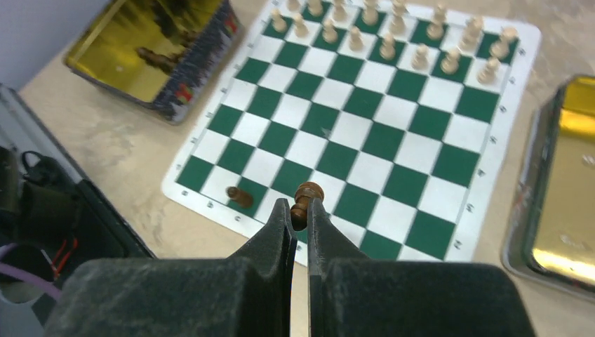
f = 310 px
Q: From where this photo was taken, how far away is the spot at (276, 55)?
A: 38.8 centimetres.
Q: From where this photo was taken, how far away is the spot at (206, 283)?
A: 3.3 centimetres.
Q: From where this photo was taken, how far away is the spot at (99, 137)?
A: 40.6 centimetres.
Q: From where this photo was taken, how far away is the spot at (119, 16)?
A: 42.3 centimetres.
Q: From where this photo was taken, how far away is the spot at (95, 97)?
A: 43.3 centimetres.
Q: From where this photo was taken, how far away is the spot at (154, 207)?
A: 35.5 centimetres.
